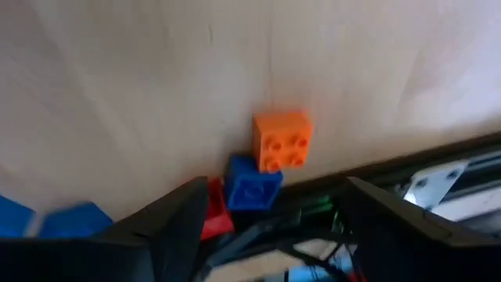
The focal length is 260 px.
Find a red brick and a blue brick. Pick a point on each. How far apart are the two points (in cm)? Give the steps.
Red brick: pixel (217, 211), depth: about 16.4 cm
Blue brick: pixel (252, 186), depth: about 16.6 cm
Offset across the image: about 2.8 cm
Depth offset = 16.6 - 16.4 = 0.2 cm
Distance = sqrt(offset across the image^2 + depth offset^2) = sqrt(2.8^2 + 0.2^2) = 2.8 cm
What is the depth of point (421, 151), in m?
0.222
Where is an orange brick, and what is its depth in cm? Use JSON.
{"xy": [282, 139], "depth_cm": 14.7}
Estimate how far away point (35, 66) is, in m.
0.109
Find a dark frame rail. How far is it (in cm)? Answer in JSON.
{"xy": [379, 170], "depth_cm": 21.0}
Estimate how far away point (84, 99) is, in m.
0.124
